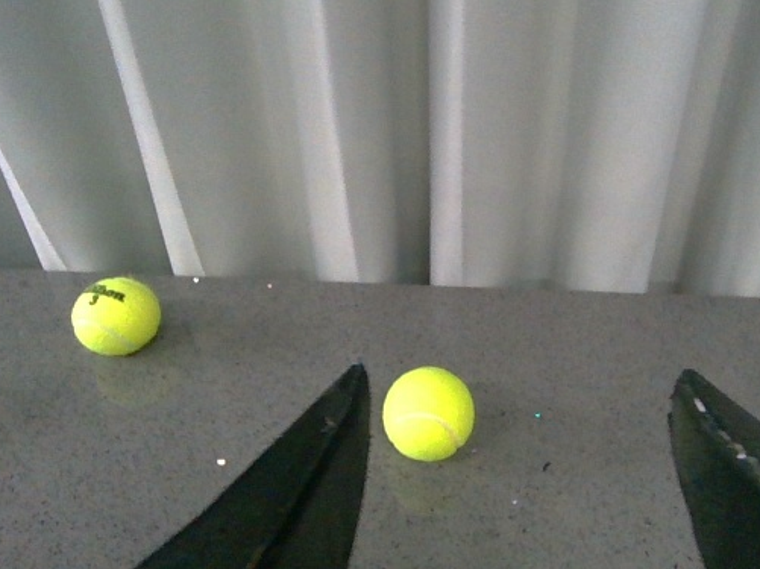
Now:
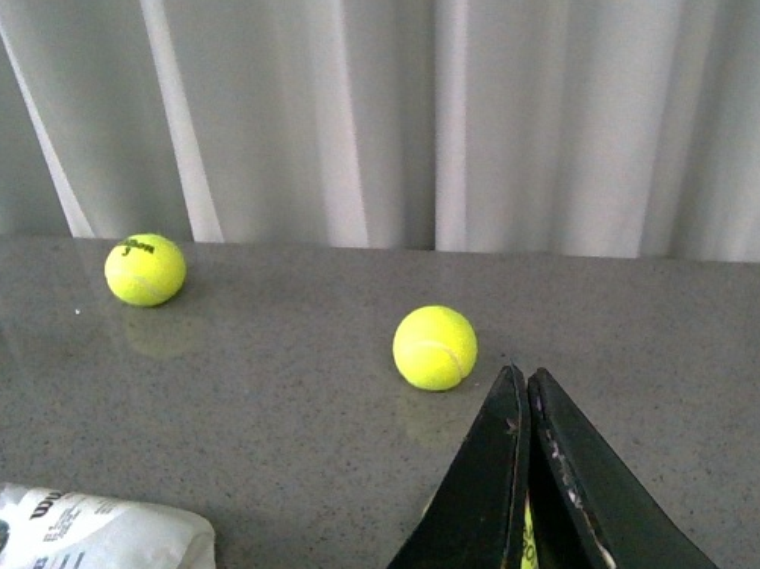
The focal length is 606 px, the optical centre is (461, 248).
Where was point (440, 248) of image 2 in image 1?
[435, 282]
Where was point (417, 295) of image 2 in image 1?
[411, 339]
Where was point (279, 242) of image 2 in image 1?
[264, 273]
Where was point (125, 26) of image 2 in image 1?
[89, 49]
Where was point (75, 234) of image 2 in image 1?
[45, 267]
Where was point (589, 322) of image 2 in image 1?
[595, 372]
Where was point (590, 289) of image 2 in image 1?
[596, 330]
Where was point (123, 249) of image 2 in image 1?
[91, 297]
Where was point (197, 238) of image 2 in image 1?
[176, 271]
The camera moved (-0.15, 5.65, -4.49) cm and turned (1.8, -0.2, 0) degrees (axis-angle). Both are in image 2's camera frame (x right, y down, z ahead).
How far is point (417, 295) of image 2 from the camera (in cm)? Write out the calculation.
In image 1: (411, 339)
Lens distortion: small
With the camera's turn undone = (411, 339) rotated by (-1.8, 0.2, 0) degrees = (413, 359)
Disparity in y = 359 - 295 = 64 px
Pixels from centre = 359 - 248 = 111 px
Depth = (focal length * move down - pixels from centre * move ahead) / disparity = (606 * 5.65 - 111 * (-4.49)) / 64 = (3423.9 - (-498.39)) / 64 = 3922.29 / 64 = 61.3 cm
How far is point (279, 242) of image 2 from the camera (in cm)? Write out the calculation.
In image 1: (264, 273)
Lens distortion: small
With the camera's turn undone = (264, 273) rotated by (-1.8, 0.2, 0) degrees = (266, 292)
Disparity in y = 292 - 242 = 50 px
Pixels from centre = 292 - 248 = 44 px
Depth = (focal length * move down - pixels from centre * move ahead) / disparity = (606 * 5.65 - 44 * (-4.49)) / 50 = (3423.9 - (-197.56)) / 50 = 3621.46 / 50 = 72.4 cm
